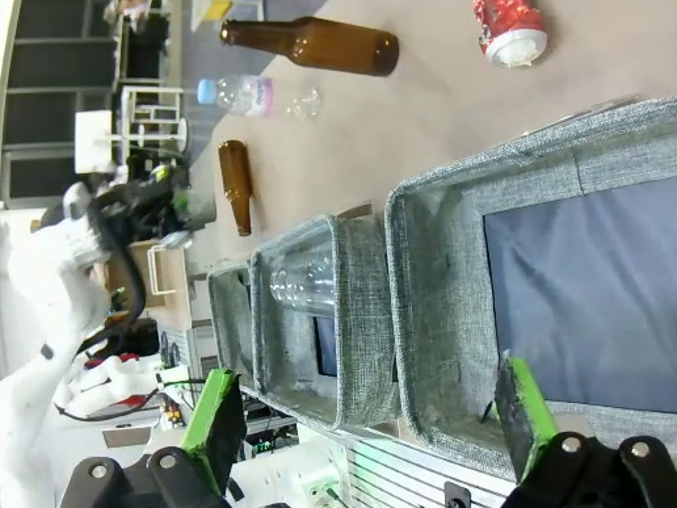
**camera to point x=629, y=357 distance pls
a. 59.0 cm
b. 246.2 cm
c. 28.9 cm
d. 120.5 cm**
c

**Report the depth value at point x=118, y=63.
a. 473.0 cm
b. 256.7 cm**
a

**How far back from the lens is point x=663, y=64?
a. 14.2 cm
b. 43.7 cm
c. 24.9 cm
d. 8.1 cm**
c

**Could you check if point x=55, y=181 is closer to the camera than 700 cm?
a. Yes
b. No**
a

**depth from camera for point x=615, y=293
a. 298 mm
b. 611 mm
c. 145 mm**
a

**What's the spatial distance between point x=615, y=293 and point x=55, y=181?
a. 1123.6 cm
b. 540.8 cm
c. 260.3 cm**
b

